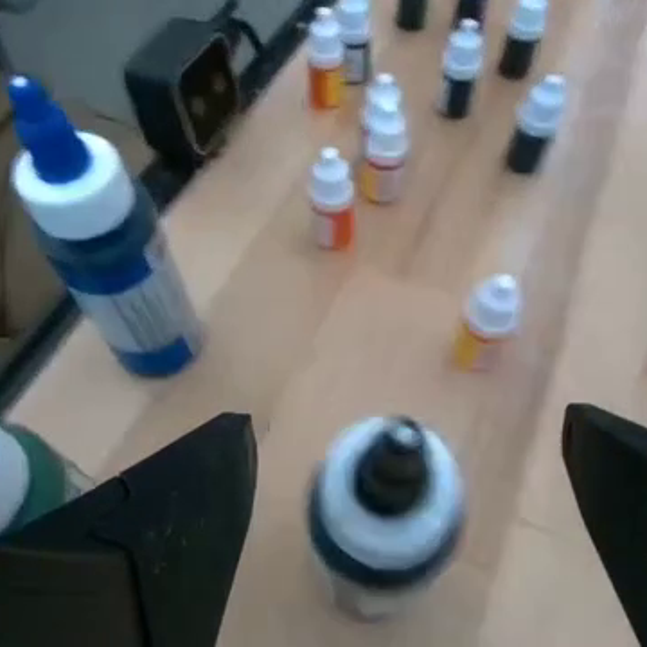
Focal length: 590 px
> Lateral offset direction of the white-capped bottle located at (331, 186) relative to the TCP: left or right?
left
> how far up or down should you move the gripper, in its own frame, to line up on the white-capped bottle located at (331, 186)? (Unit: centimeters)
2.5 cm up
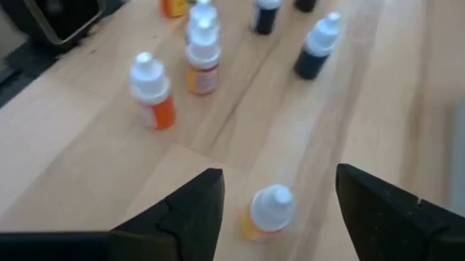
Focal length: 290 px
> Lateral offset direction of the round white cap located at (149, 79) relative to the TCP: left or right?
left
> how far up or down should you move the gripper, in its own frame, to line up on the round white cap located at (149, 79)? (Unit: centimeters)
2.9 cm up
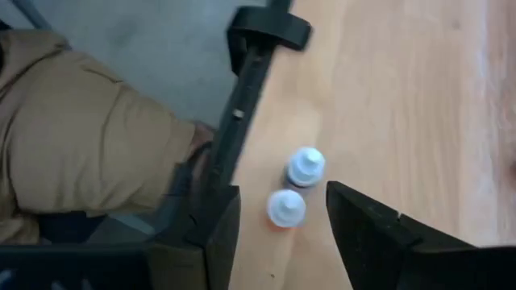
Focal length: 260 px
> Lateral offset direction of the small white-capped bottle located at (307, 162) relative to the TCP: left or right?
right
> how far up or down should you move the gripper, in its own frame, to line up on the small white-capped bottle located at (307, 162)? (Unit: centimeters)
0.6 cm up
